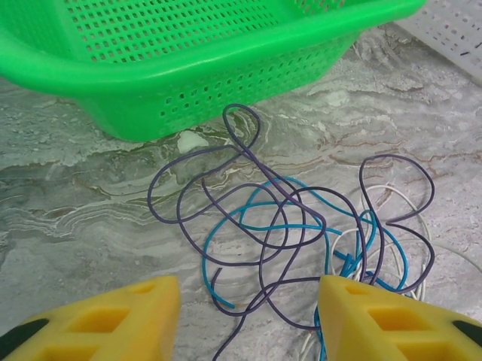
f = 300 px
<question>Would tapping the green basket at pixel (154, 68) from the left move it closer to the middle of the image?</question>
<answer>yes</answer>
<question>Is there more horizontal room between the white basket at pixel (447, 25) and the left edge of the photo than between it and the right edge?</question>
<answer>yes</answer>
